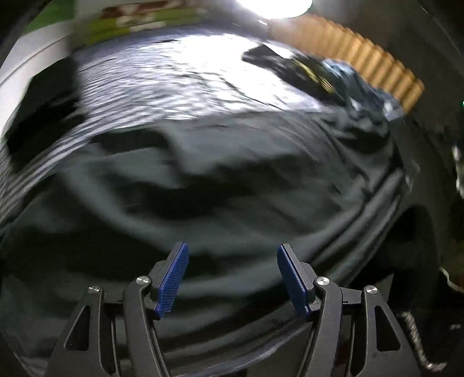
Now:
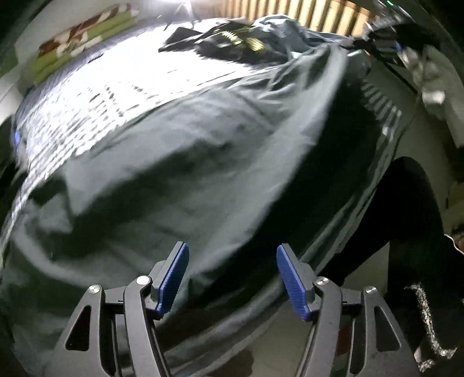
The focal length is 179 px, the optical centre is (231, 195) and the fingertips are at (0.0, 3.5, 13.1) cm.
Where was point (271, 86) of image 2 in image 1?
[341, 128]
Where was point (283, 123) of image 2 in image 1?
[349, 162]
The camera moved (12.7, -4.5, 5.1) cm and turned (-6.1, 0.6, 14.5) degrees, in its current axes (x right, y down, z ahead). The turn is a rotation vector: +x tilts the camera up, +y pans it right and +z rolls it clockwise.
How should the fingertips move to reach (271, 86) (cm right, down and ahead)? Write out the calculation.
Match in image 1: (341, 128)
Lens distortion: too large to triangulate
Estimated depth ≈ 23.9 cm
Right of the camera ≈ 6.2 cm
Down from the camera ≈ -17.2 cm
Offset = (right, down, depth) − fingertips = (6.2, -17.2, 23.9) − (0.0, 3.5, 13.1) = (6.2, -20.7, 10.8) cm
Would the fingertips close on that exact spot? no
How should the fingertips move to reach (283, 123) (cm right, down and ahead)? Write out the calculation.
Match in image 1: (349, 162)
Lens distortion: too large to triangulate
Estimated depth ≈ 20.7 cm
Right of the camera ≈ 6.5 cm
Down from the camera ≈ -9.1 cm
Offset = (right, down, depth) − fingertips = (6.5, -9.1, 20.7) − (0.0, 3.5, 13.1) = (6.5, -12.6, 7.6) cm
Would the fingertips close on that exact spot? no
